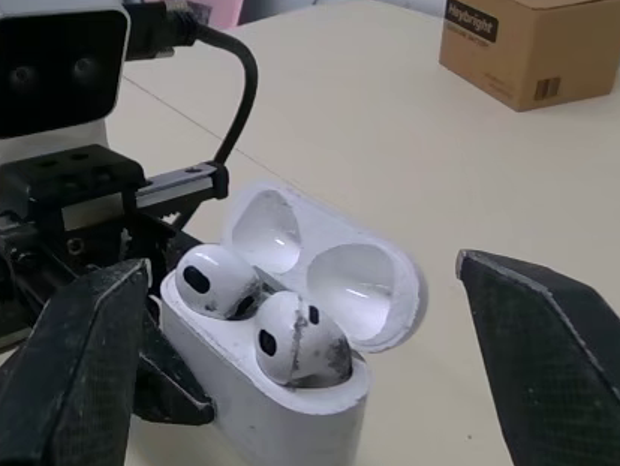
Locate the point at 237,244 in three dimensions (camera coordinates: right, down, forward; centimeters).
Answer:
(-1.7, 0.3, 13.0)

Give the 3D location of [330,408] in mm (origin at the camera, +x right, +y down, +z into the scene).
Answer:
(3, 30, 102)

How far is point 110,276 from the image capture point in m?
0.087

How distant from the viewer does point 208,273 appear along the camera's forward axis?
11.6 cm

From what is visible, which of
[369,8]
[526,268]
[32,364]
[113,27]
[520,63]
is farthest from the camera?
[369,8]

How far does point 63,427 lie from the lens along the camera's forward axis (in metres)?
0.059

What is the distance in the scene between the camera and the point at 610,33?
0.522m

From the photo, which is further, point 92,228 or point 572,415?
point 92,228

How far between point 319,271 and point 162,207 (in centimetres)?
9.5

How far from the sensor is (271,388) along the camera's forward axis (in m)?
0.103

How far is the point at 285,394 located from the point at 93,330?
4.2cm

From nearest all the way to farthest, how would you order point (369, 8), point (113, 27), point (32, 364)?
point (32, 364) → point (113, 27) → point (369, 8)

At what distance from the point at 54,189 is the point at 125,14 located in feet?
0.185

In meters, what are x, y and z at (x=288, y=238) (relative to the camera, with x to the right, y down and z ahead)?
(-0.005, 0.001, 0.128)

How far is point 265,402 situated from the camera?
102mm

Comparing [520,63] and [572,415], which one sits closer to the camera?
[572,415]

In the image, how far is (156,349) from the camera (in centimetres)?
12.5

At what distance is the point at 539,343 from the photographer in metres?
0.078

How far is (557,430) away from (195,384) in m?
0.070

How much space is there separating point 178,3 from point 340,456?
151mm

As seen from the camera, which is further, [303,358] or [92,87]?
[92,87]

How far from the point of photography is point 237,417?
11.1 centimetres

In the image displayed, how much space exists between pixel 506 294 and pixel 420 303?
0.023 meters
